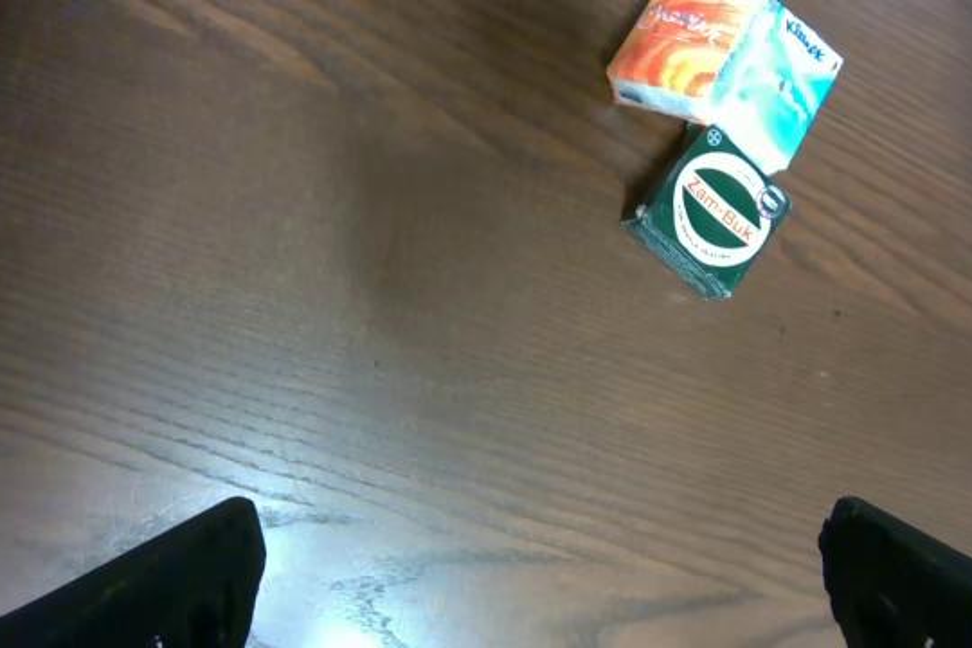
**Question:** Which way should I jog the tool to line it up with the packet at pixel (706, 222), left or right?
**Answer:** right

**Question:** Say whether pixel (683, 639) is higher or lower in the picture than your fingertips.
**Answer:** lower

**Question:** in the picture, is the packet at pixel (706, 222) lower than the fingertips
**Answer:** no

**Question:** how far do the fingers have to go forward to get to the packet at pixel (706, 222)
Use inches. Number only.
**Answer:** 8.1

